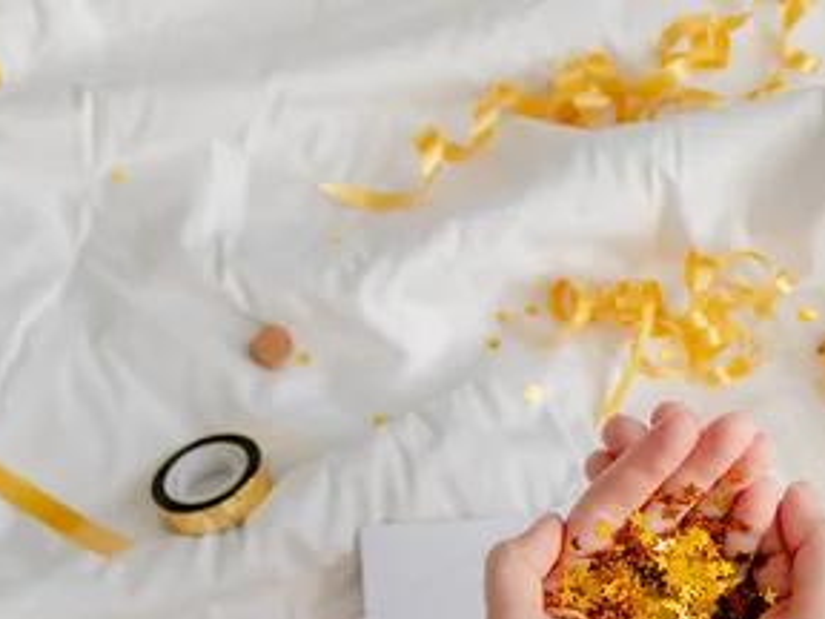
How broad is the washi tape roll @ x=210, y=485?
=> Approx. 0.05 m.
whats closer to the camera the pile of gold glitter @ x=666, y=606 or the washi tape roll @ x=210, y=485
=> The pile of gold glitter.
